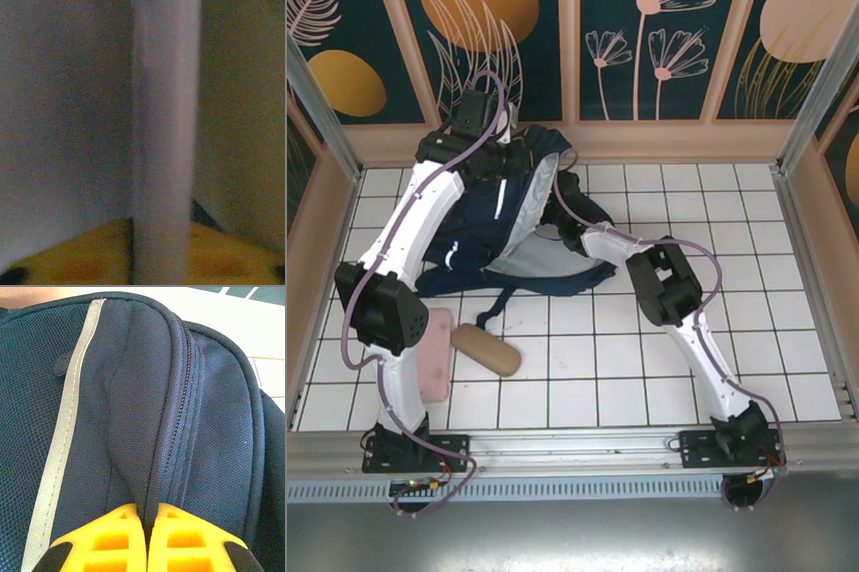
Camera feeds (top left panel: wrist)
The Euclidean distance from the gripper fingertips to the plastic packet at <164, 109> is 0.050 m.
